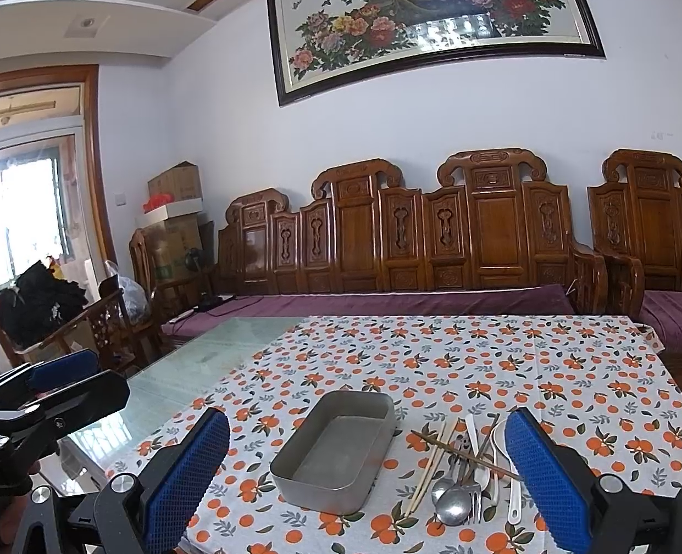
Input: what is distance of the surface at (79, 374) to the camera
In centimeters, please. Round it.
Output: 18
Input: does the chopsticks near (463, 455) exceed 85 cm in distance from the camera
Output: No.
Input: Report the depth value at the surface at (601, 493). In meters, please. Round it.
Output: 0.05
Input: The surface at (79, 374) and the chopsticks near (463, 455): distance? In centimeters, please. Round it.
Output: 45
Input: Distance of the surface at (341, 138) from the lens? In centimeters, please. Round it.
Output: 177
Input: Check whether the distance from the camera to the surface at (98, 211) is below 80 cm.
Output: No.
